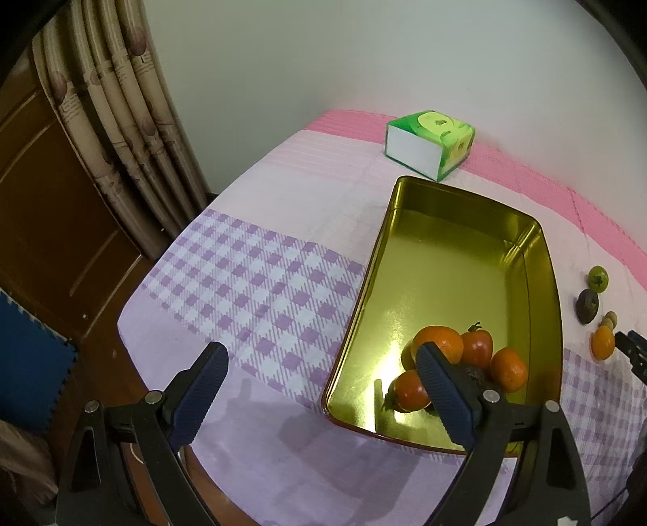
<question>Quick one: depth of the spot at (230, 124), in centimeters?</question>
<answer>about 65.9 centimeters</answer>
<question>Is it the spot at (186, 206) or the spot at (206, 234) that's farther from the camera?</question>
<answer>the spot at (186, 206)</answer>
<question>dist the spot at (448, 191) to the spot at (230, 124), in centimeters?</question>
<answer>about 72.6 centimeters</answer>
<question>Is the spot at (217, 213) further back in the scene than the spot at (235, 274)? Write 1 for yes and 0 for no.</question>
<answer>1</answer>
